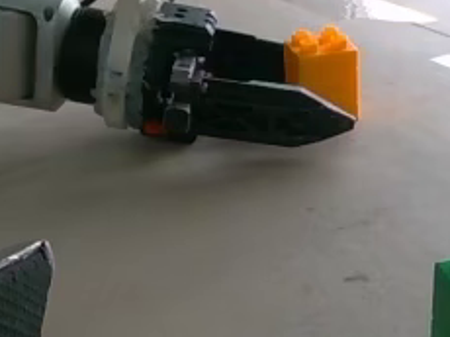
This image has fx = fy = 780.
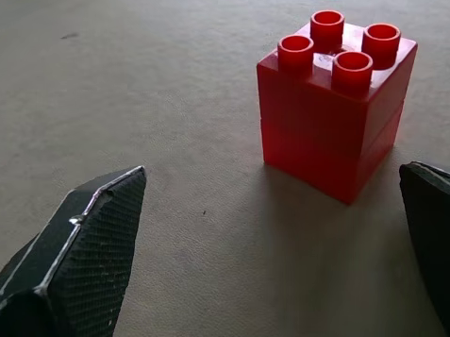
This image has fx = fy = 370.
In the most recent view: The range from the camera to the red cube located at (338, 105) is 0.089 m.
